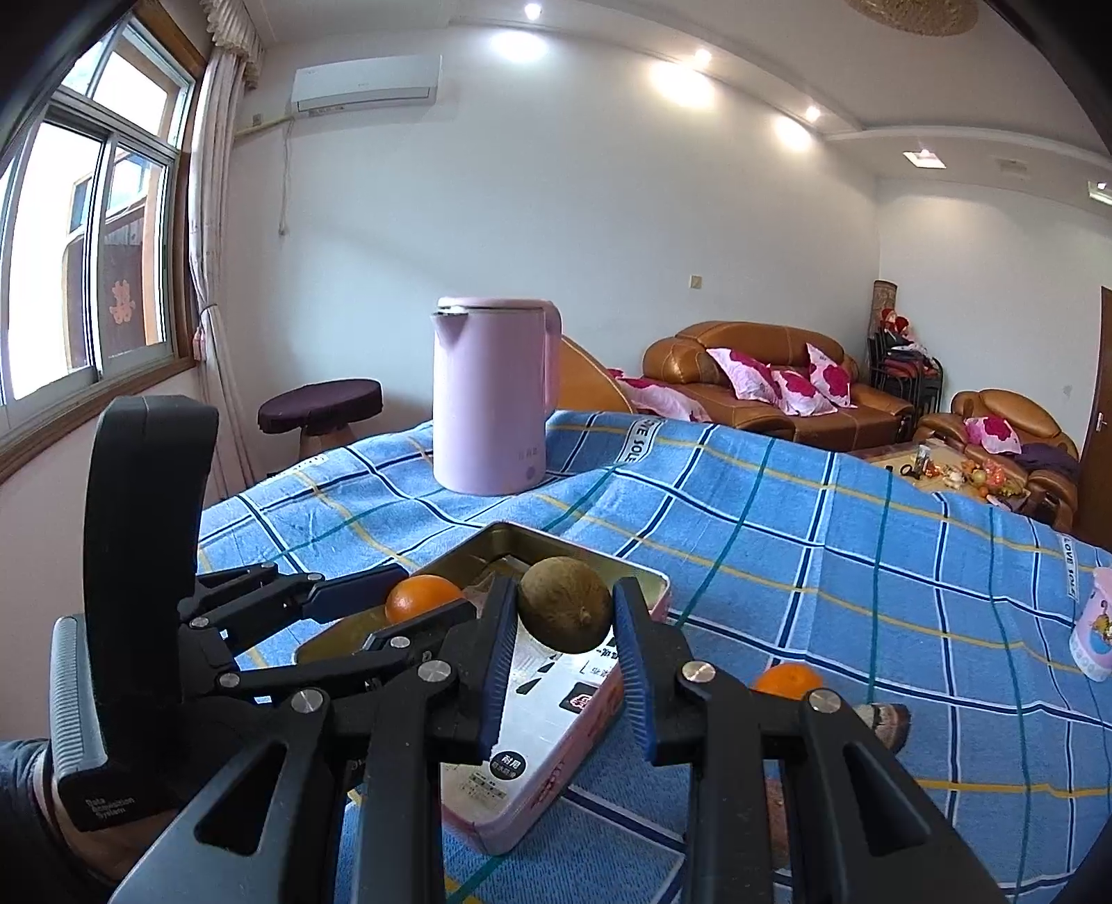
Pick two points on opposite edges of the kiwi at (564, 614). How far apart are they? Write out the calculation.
Actual size ~ 2.7 cm
Edges: (563, 653), (567, 556)
Apparent size = sqrt((567 - 563)**2 + (653 - 556)**2) = 97 px
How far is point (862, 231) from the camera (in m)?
2.839
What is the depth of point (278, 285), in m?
1.668
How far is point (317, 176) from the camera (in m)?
1.518
